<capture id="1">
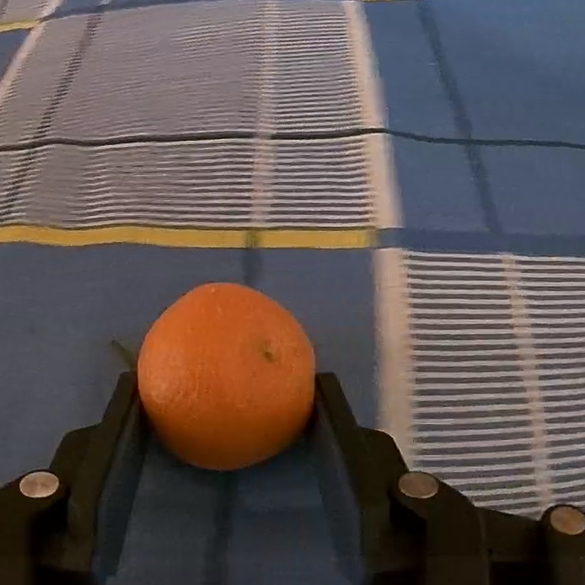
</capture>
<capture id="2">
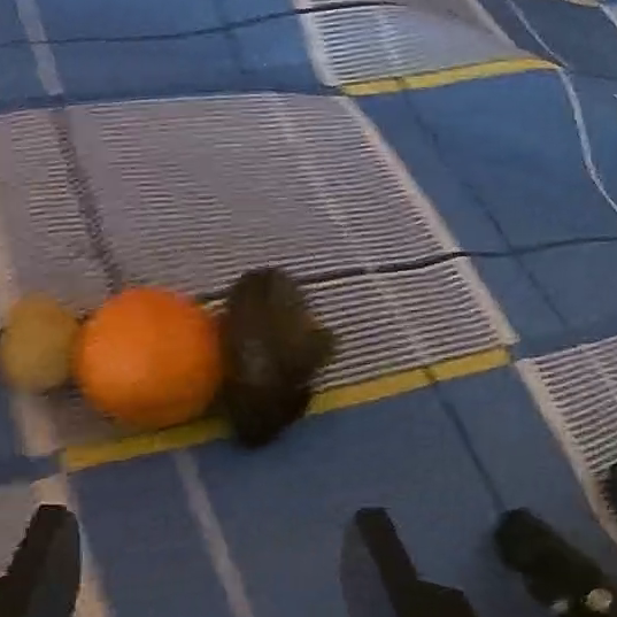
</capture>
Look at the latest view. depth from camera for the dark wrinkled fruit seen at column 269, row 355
18.3 cm
